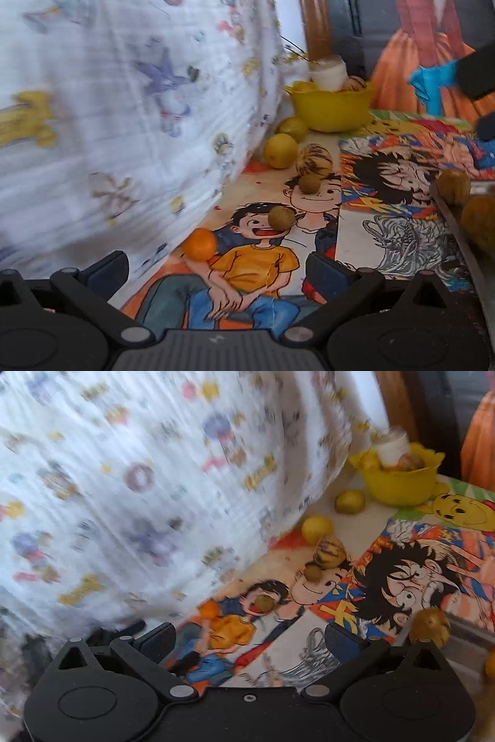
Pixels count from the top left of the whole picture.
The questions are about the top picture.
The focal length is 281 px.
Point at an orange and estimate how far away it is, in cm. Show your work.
Position in the image: (201, 244)
Edges: (188, 259), (213, 234)
Apparent span = sqrt((213 - 188)^2 + (259 - 234)^2) = 35 px
Actual span: about 3.3 cm
Distance = focal length * actual span / apparent span = 281 * 3.3 / 35 = 26.5 cm
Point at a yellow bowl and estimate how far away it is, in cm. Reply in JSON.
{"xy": [333, 105], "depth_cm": 49.2}
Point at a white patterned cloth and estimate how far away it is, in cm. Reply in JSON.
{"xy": [83, 76], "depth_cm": 12.7}
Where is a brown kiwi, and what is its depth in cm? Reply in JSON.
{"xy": [282, 217], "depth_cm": 27.7}
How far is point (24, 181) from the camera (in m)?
0.10
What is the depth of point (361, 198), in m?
0.31
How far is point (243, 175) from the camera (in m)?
0.40
